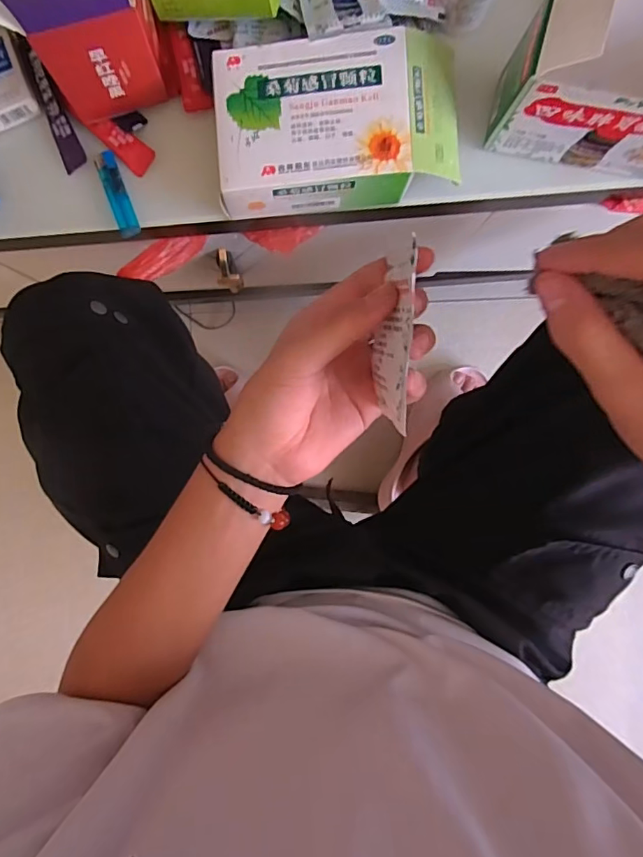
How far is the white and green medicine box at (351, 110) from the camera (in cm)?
41.4
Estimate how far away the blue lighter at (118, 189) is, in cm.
47.2
